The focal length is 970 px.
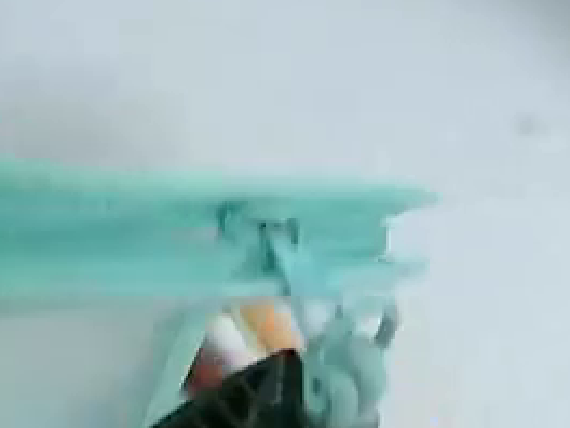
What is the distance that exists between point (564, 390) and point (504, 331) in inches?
1.33

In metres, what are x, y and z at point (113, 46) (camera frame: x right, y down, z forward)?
(-0.071, -0.069, 0.414)

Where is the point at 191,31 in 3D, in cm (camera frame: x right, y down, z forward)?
(-4.0, -7.9, 42.7)

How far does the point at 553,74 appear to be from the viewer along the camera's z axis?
1.530ft

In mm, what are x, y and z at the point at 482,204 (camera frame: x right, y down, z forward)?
(86, -4, 419)

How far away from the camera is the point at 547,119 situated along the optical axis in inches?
17.77

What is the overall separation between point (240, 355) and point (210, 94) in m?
0.12

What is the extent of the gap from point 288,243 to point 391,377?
0.22 metres

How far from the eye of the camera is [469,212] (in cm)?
41.5

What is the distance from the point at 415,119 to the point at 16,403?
20.7 cm

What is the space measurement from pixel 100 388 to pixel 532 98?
0.24m

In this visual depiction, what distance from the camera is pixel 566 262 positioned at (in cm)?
41.5

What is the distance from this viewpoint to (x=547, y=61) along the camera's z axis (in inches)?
18.47

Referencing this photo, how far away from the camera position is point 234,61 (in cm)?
42.4

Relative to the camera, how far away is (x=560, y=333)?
1.303 feet

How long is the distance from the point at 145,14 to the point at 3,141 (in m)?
0.09

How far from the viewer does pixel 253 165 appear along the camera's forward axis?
402 millimetres

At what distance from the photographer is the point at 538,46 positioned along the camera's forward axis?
473mm
